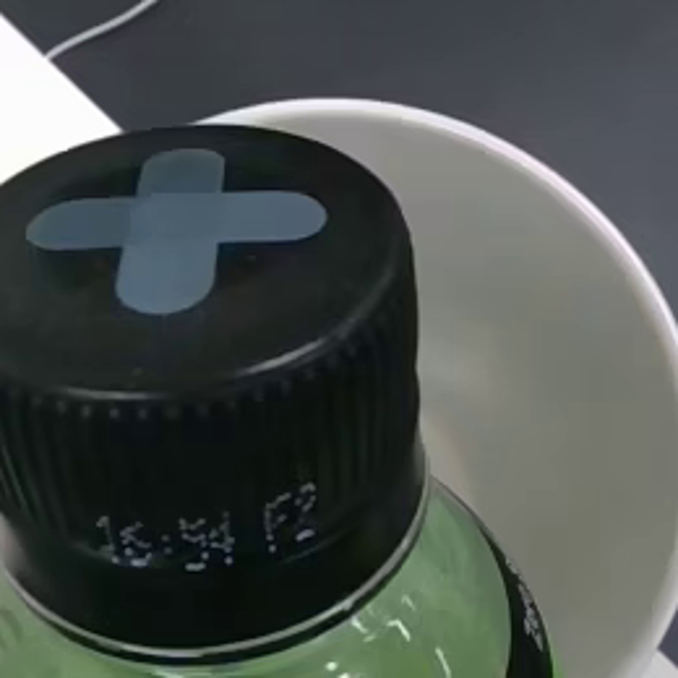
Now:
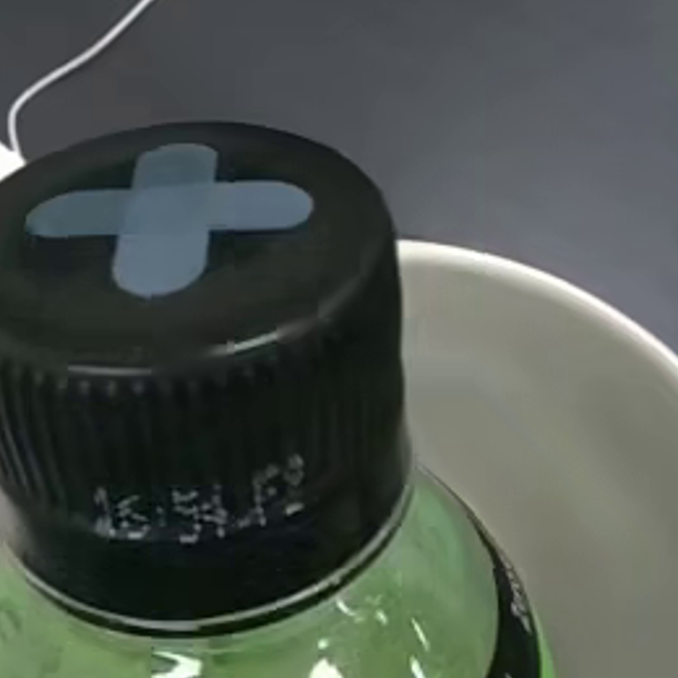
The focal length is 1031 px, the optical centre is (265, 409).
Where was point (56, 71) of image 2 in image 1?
[87, 33]
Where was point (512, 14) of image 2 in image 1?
[531, 33]
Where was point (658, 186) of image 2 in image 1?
[651, 212]
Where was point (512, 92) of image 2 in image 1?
[522, 106]
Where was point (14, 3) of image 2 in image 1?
out of view
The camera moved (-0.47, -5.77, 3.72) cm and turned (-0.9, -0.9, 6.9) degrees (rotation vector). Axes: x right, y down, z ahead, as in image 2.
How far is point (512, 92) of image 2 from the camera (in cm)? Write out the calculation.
In image 1: (522, 106)
Lens distortion: small
Without the rotation = (522, 106) rotated by (0.9, 0.9, -6.9) degrees = (501, 57)
Shift in y = 57 − 92 = -35 px
Pixels from centre = 57 − 409 = -352 px
Depth = (focal length × move down − pixels from centre × move ahead) / shift = (1031 × (-5.77) − (-352) × 3.72) / (-35) = (-5948.87 − (-1309.44)) / (-35) = -4639.43 / (-35) = 132.6 cm
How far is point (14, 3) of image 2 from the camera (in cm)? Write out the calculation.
In image 1: out of view, so can't triangulate
Depth by eye ≈ 141.4 cm
